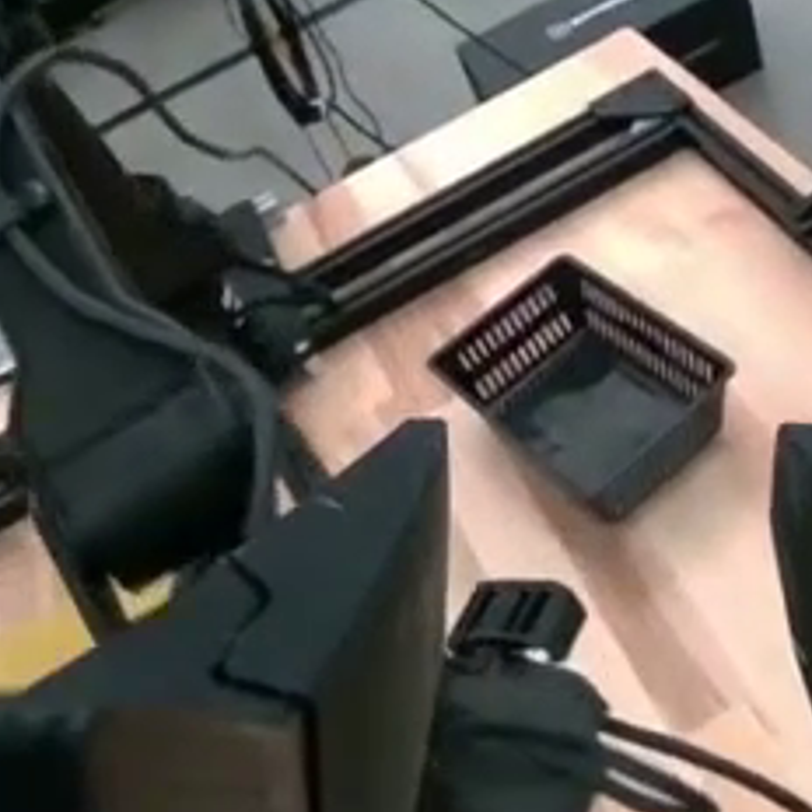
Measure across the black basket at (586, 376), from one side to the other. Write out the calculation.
Real size ≈ 11.4 cm
Edges: (525, 453), (646, 308)
Size in pixels = sqrt((646 - 525)^2 + (453 - 308)^2) = 189 px
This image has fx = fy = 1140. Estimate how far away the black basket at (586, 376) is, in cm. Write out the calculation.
Distance = focal length * real size / size in pixels = 1140 * 11.4 / 189 = 68.8 cm
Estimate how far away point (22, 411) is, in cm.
35.2
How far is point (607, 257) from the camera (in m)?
0.774
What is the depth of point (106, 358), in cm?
35.8
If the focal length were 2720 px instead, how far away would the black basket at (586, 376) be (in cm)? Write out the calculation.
Distance = focal length * real size / size in pixels = 2720 * 11.4 / 189 = 164.1 cm
